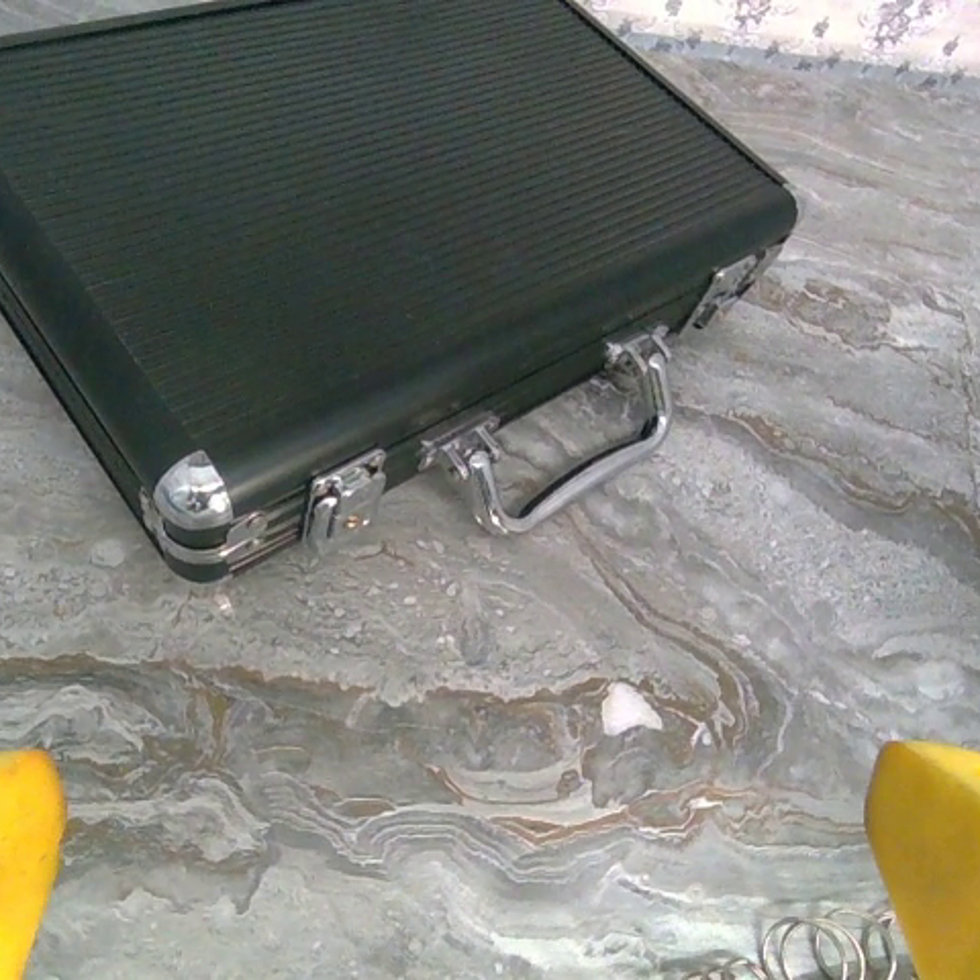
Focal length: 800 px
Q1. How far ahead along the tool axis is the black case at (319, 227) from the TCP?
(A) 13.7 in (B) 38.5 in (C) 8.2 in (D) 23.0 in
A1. C

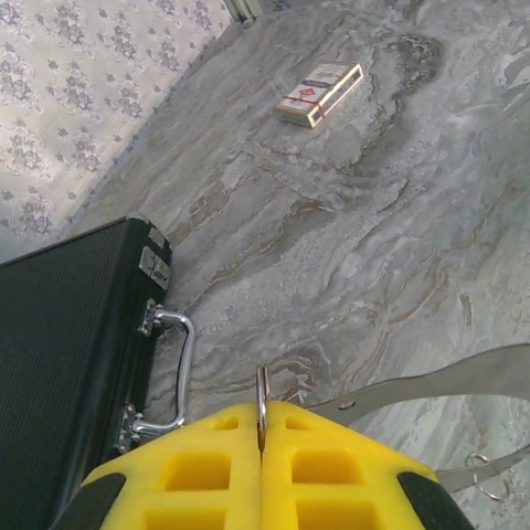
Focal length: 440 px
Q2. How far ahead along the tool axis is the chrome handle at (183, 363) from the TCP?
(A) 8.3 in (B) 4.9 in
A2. A

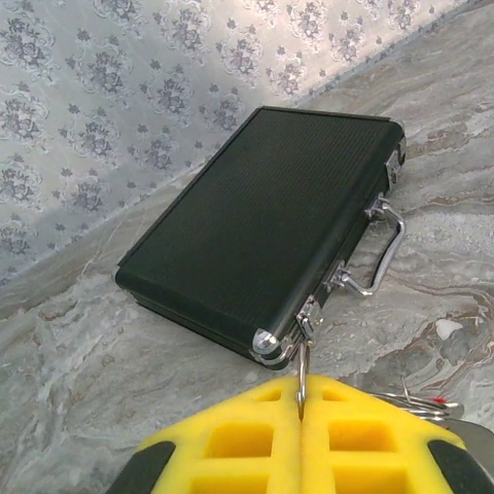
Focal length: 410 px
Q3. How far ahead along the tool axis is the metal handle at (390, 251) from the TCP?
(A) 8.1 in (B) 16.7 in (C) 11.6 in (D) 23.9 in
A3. C

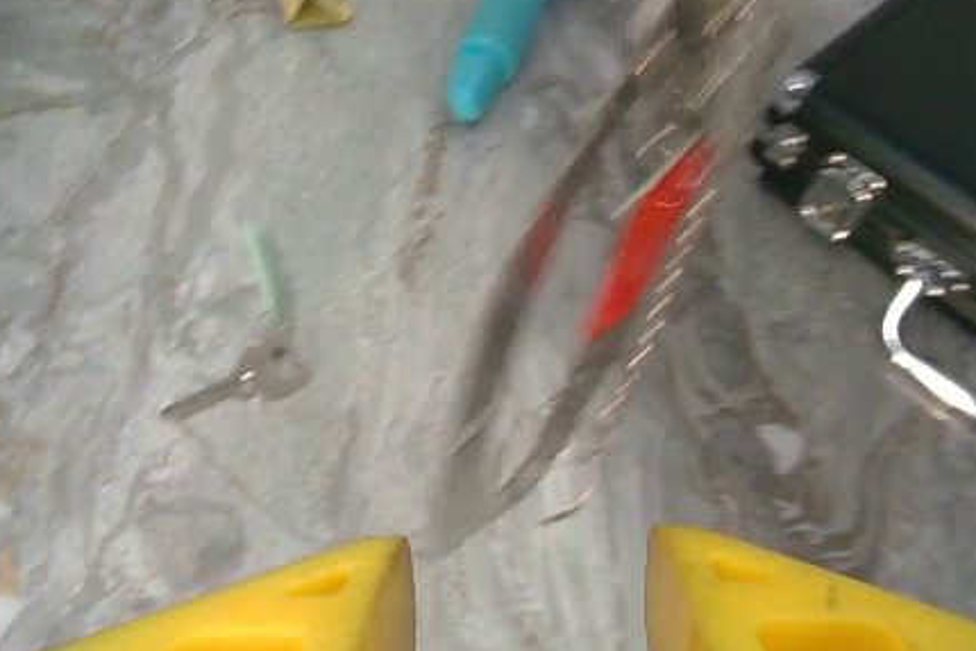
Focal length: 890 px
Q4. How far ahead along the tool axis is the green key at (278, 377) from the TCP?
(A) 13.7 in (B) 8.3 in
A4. B

